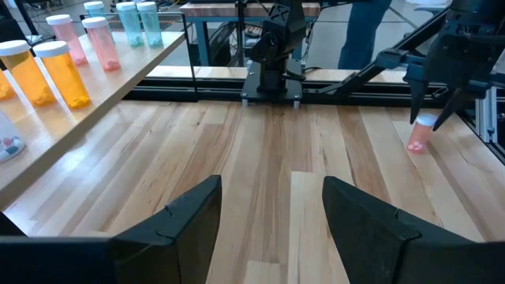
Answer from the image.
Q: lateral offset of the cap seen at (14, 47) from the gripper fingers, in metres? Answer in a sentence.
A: Relative to the jaws, the side-to-side position of the cap seen at (14, 47) is 0.237 m to the left.
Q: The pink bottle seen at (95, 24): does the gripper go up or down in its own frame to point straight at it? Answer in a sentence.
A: In the end effector's frame, pointing straight at the pink bottle seen at (95, 24) requires the gripper to move up.
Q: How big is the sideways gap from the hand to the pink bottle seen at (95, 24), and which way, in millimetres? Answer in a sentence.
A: Measured sideways from the fingers, the position of the pink bottle seen at (95, 24) is 206 mm to the left.
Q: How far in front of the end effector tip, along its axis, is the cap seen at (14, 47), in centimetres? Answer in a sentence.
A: The cap seen at (14, 47) lies ahead of the gripper tips, along the gripper axis, by 15.9 cm.
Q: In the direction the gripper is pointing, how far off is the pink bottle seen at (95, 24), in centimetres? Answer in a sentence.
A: To be level with the pink bottle seen at (95, 24), the gripper must still advance 24.5 cm.
